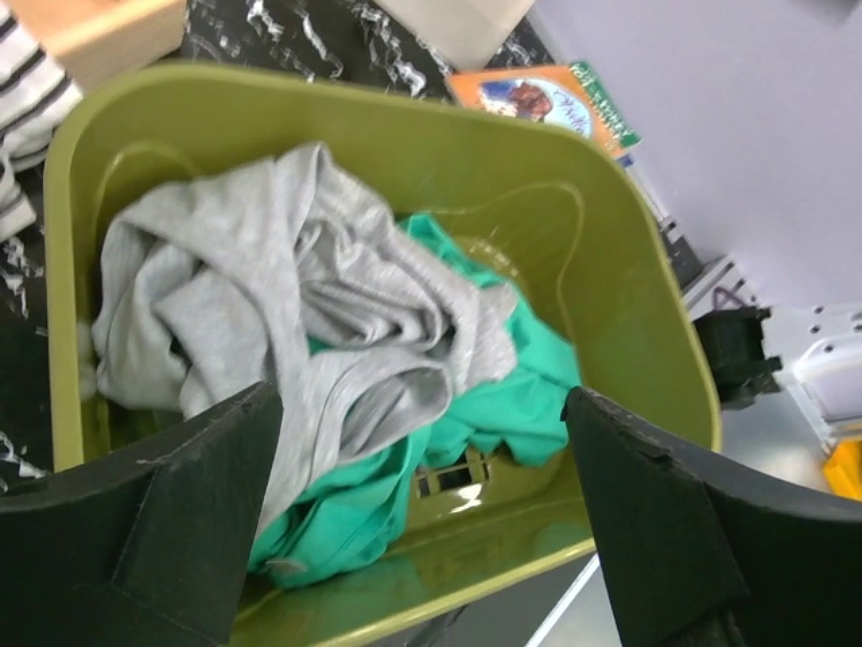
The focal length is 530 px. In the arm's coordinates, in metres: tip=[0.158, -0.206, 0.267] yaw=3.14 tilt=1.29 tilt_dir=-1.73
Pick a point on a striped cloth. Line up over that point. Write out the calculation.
Striped cloth: pixel (37, 93)
Going straight down, the gripper lands at: (307, 452)
Error right in the image ≈ -0.170 m
Error up in the image ≈ 0.219 m
Image right, in the arm's axes = (cos(yaw), sin(yaw)) = (cos(3.14), sin(3.14)) = (-1.000, 0.002)
Image up, in the arm's axes = (-sin(yaw), cos(yaw)) = (-0.002, -1.000)
Move = error right · image right + error up · image up = -0.170 · (-1.000, 0.002) + 0.219 · (-0.002, -1.000) = (0.170, -0.219) m
Target = tip + move = (0.158, -0.206) + (0.170, -0.219) = (0.328, -0.425) m
Distance to move = √(0.170² + (-0.219)²) = 0.277 m
Lined up before moving (within 0.02 m)? 0.277 ≥ 0.02, so no
